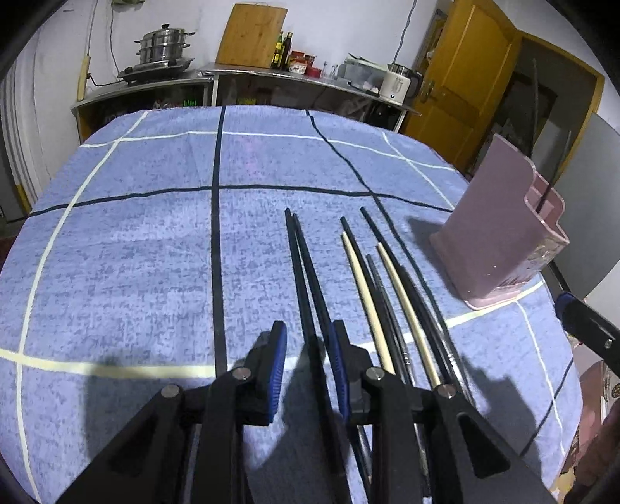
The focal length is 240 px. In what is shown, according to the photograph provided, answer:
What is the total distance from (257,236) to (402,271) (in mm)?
121

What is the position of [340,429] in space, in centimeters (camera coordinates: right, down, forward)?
(1.8, 8.8, 10.6)

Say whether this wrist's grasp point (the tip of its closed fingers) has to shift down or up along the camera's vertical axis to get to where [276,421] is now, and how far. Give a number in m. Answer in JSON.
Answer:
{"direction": "down", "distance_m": 0.044}

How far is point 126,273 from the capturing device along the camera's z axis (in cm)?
12.7

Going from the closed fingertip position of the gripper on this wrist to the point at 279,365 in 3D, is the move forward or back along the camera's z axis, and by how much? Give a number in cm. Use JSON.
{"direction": "back", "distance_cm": 3.8}

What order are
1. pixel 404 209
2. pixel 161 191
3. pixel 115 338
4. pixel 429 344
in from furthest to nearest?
1. pixel 404 209
2. pixel 161 191
3. pixel 429 344
4. pixel 115 338

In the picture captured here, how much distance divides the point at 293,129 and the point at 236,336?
33.8 centimetres

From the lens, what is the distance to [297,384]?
0.118 m

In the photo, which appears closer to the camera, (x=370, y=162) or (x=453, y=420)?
(x=453, y=420)

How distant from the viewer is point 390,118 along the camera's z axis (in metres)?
1.168

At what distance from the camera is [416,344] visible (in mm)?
150

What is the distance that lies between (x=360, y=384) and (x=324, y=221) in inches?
6.11

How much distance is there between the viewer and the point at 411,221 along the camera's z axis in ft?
0.795

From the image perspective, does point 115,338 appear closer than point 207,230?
Yes

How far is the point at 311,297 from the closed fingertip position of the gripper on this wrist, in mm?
29

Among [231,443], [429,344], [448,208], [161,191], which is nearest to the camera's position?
[231,443]

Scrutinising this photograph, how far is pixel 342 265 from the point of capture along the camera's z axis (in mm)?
179

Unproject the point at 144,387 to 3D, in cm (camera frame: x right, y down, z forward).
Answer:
(-8.6, 6.4, 9.2)

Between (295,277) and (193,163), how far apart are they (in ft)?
0.580

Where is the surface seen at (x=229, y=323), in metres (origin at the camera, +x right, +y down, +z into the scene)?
(-0.045, 0.033, 0.130)

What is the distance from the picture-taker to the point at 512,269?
0.488 ft

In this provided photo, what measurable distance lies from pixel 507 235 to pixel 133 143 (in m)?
0.437

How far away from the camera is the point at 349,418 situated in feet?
0.211

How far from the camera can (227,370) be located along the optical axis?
0.114 m

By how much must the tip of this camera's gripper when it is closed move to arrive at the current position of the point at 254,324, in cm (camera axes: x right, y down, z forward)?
(-3.0, -0.1, 0.4)

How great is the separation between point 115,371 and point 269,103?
148.0cm

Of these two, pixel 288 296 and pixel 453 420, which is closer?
pixel 453 420
